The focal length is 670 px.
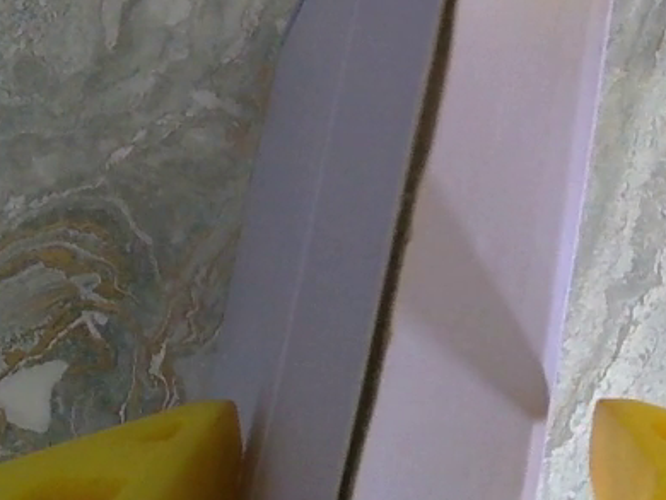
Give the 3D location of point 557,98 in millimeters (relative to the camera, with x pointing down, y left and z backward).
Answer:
(-20, -29, -84)

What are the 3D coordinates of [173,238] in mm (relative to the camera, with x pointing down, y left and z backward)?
(-4, 51, -222)

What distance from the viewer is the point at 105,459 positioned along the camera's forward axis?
7.8 cm

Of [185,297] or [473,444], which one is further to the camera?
[185,297]

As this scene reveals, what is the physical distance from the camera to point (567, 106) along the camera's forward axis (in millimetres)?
85

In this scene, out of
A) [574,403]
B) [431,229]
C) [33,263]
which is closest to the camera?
[431,229]

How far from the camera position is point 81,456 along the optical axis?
0.080 m

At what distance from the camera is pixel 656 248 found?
257mm

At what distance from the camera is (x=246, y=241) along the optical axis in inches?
8.03

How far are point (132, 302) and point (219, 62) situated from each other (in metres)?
0.082

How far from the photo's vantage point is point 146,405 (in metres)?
0.222

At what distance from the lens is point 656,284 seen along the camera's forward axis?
257 mm

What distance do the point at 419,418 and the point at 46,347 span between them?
168 millimetres

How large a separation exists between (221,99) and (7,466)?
6.42 inches

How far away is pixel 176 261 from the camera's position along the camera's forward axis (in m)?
0.223

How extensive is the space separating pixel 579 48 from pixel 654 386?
0.212 metres

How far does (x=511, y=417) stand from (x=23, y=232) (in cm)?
17.5

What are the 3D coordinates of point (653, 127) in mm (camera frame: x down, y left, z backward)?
(-49, -129, -255)

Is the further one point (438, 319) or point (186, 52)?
point (186, 52)

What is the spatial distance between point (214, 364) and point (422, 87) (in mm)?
167

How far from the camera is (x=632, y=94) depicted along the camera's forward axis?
25.3 cm

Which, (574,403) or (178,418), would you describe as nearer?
(178,418)

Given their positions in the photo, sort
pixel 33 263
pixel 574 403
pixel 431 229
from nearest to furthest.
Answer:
1. pixel 431 229
2. pixel 33 263
3. pixel 574 403
